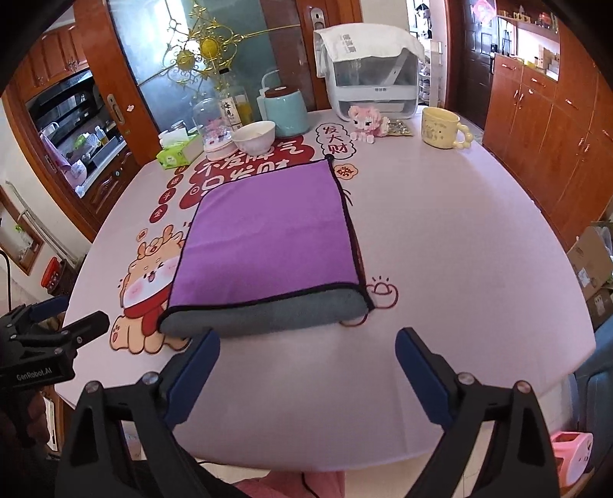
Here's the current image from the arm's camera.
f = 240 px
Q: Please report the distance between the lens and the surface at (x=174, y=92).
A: about 57.0 cm
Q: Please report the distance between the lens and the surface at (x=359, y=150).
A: about 47.5 cm
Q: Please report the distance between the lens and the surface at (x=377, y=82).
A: about 46.9 cm
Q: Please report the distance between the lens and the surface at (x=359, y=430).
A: about 19.5 cm
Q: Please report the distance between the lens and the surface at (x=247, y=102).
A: about 59.7 cm
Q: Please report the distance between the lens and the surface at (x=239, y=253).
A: about 34.9 cm
